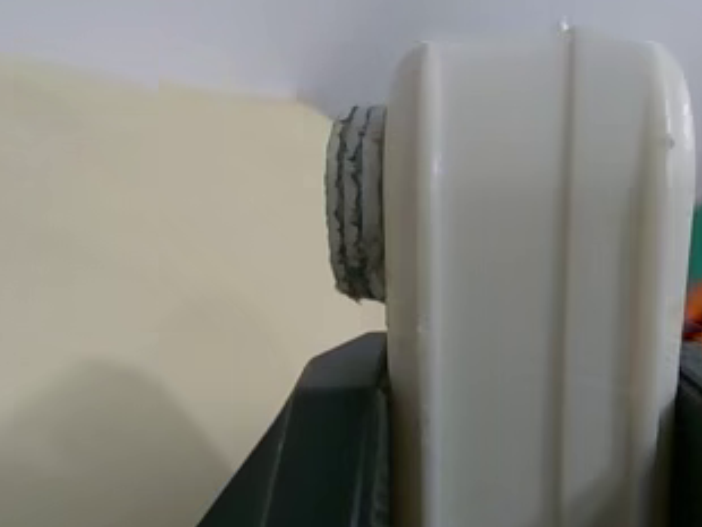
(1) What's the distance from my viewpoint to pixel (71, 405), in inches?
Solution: 13.5 in
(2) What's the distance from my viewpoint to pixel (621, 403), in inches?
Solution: 2.9 in
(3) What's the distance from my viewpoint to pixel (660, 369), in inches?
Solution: 2.9 in
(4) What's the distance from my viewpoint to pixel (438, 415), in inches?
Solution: 3.0 in
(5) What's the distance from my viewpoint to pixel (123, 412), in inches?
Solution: 13.9 in
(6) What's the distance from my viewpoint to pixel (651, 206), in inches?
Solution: 2.9 in
